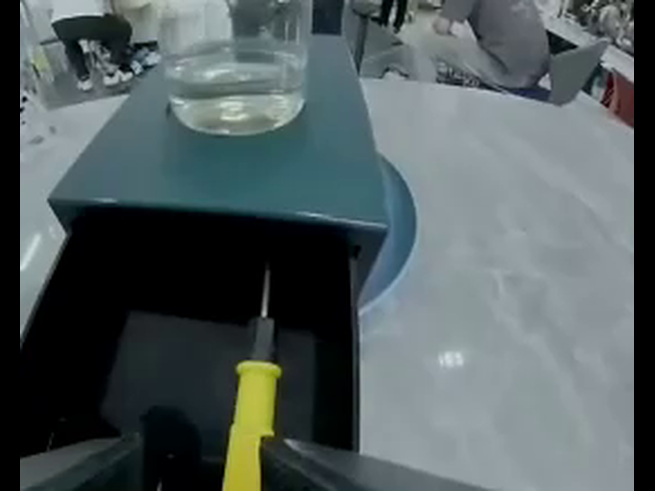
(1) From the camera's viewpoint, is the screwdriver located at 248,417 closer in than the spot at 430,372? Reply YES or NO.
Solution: YES
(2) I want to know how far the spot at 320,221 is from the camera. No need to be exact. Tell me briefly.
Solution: Approximately 0.14 metres.
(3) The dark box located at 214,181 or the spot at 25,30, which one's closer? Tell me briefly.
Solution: The nearer one is the dark box located at 214,181.
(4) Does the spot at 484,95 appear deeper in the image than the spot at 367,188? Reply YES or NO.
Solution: YES
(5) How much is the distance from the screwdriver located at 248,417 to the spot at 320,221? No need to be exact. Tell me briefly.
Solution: Just about 0.08 metres.
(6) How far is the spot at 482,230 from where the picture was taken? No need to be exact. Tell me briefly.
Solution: Its depth is about 0.31 metres.
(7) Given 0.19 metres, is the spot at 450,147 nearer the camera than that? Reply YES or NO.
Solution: NO
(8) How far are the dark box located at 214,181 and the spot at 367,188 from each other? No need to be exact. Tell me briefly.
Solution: 0.07 metres or so.
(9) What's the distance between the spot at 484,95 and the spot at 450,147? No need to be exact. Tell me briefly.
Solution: The distance is about 0.23 metres.
